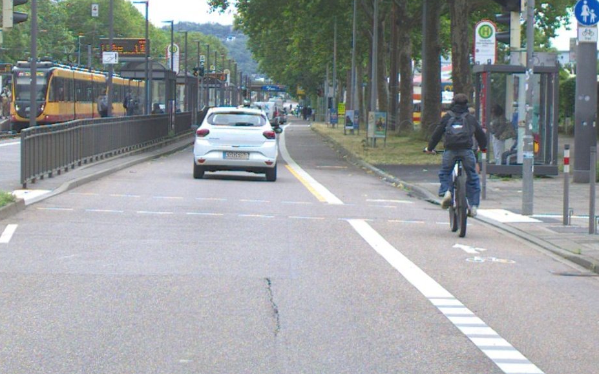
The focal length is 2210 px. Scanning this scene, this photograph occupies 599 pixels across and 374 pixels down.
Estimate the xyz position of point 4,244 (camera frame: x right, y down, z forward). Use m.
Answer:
(-3.19, 0.62, 23.86)

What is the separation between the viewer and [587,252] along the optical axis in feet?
83.2

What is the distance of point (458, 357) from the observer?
14.8 m

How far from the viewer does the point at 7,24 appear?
3306 centimetres

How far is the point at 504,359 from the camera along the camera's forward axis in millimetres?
14676

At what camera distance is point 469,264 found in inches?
914

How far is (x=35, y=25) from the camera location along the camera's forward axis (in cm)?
3312

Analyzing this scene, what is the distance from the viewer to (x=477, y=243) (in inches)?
1051

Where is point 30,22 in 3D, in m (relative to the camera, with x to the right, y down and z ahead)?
(-4.03, -2.45, 33.06)

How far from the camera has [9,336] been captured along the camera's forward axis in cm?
1506

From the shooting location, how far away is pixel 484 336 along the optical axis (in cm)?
1615

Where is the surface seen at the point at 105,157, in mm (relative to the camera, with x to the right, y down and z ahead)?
(-4142, -638, 47291)
